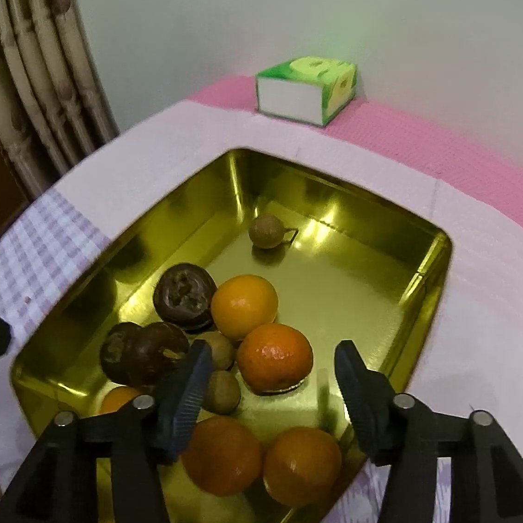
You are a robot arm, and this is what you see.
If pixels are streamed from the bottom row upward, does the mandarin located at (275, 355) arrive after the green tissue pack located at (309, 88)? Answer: no
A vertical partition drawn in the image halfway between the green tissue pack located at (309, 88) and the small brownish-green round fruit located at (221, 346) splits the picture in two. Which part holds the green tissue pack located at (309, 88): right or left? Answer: right
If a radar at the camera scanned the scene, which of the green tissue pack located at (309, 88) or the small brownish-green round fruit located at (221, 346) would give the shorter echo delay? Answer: the small brownish-green round fruit
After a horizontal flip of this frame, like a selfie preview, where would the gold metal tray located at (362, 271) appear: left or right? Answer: left
